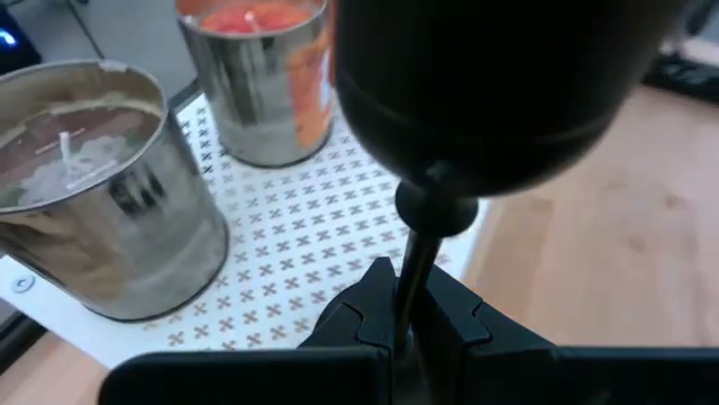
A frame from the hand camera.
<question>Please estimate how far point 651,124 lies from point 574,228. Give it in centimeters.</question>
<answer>About 22.6 cm</answer>
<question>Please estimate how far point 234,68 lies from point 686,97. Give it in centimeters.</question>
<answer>About 61.9 cm</answer>
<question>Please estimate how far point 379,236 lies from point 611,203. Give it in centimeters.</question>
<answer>About 32.4 cm</answer>
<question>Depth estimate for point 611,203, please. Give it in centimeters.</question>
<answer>About 39.0 cm</answer>
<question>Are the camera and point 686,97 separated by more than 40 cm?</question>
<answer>Yes</answer>
